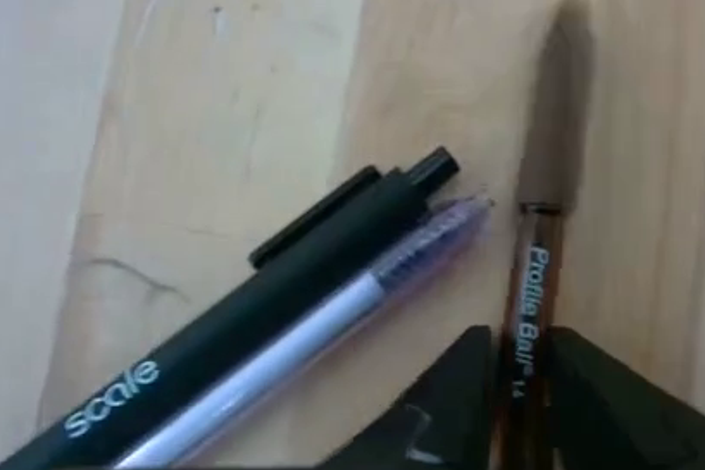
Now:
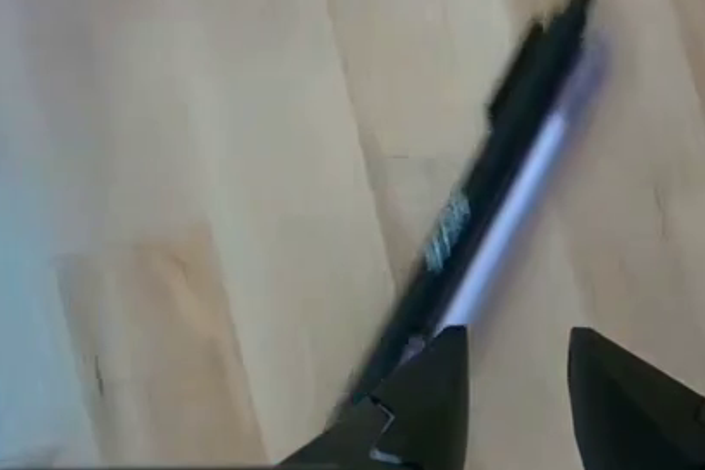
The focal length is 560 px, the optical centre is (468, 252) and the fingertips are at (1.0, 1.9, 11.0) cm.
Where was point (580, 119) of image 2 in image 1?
[403, 286]
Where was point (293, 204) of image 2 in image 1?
out of view
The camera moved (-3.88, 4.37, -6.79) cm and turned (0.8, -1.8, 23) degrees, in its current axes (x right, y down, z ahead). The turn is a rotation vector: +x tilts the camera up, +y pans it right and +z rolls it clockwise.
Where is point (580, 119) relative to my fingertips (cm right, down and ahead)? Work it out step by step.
In image 1: (403, 286)
Lens distortion: small
With the camera's turn undone = (403, 286) rotated by (-0.8, 1.8, -23) degrees = (440, 313)
Shift in y = 313 - 119 = 194 px
Pixels from centre = 313 - 252 = 61 px
Depth = (focal length · move down - pixels from centre · move ahead) / shift = (560 · 4.37 - 61 · (-6.79)) / 194 = (2447.2 - (-414.19)) / 194 = 2861.39 / 194 = 14.7 cm
Right of the camera = (x - centre x) · depth / focal length = (580 - 468) · 14.7 / 560 = 2.9 cm
Down from the camera = (y - centre y) · depth / focal length = (119 - 252) · 14.7 / 560 = -3.5 cm
Offset = (right, down, depth) - fingertips = (2.9, -3.5, 14.7) - (1.0, 1.9, 11.0) = (1.9, -5.4, 3.7) cm
If I closed now, would that point be between the fingertips? no
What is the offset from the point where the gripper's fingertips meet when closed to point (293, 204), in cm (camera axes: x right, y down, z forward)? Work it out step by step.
In image 1: out of view, so can't triangulate
Depth by eye ≈ 14.9 cm
Right of the camera = (x - centre x) · depth / focal length = (293 - 468) · 14.9 / 560 = -4.7 cm
Down from the camera = (y - centre y) · depth / focal length = (204 - 252) · 14.9 / 560 = -1.3 cm
Offset = (right, down, depth) - fingertips = (-4.7, -1.3, 14.9) - (1.0, 1.9, 11.0) = (-5.7, -3.2, 3.9) cm
If I closed now, would that point be between the fingertips? no
